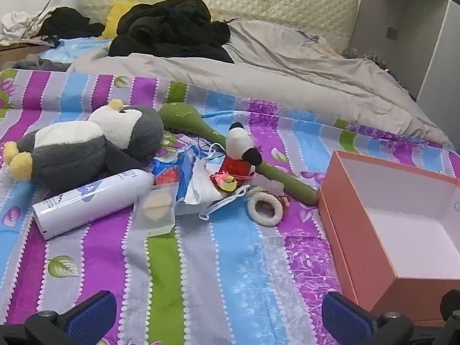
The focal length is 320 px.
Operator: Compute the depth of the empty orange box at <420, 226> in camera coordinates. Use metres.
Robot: roughly 0.609 m
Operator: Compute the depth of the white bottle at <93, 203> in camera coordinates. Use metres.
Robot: roughly 0.475 m
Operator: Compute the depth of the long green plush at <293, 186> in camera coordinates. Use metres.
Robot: roughly 0.614 m
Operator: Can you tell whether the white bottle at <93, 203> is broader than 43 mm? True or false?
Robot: true
